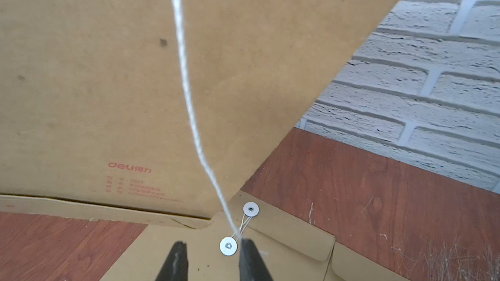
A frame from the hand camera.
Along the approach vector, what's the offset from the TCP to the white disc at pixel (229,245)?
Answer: around 6.5 in
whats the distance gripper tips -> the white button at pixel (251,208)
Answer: around 11.7 in
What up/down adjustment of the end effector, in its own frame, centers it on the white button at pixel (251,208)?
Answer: down by 7.9 in
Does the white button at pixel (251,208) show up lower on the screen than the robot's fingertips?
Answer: no
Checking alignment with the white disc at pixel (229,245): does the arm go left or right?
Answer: right
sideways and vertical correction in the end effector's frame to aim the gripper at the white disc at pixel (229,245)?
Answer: right by 0.7 in; down by 8.3 in
